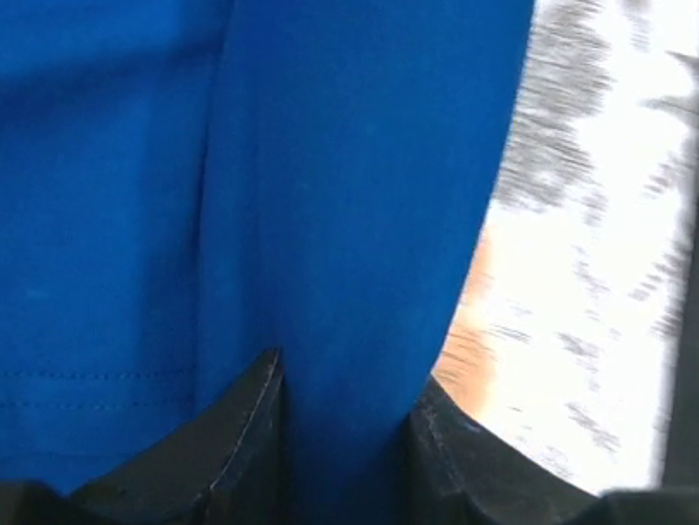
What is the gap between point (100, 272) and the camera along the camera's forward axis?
0.506ft

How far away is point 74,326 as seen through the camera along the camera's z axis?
153 mm

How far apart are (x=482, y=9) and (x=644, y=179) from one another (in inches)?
6.61

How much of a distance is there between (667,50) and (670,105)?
2.1cm

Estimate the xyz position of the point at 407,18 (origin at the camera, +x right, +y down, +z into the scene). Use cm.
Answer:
(1.0, -4.2, 11.8)

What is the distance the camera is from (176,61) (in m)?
0.161

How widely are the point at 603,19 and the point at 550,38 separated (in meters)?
0.028

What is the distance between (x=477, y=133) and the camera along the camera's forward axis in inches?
4.72

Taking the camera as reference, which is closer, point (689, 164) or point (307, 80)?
point (307, 80)

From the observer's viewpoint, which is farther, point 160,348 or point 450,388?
point 450,388

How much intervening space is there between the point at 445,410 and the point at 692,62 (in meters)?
0.227

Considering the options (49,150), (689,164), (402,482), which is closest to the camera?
(402,482)

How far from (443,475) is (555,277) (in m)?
0.169

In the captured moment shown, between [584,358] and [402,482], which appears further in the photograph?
[584,358]

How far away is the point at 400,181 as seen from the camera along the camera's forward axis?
0.119 m

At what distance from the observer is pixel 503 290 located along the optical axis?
0.741 feet

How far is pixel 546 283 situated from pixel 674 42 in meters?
0.112

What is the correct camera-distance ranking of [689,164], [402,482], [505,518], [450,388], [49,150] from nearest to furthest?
[505,518], [402,482], [49,150], [450,388], [689,164]

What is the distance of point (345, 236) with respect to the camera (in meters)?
0.118

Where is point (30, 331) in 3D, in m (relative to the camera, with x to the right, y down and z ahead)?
(-0.072, 0.015, 0.150)

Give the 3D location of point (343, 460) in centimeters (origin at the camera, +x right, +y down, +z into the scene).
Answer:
(-0.1, 3.4, 11.6)

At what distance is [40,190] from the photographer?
0.493ft

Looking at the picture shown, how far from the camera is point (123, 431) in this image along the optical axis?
0.156 metres
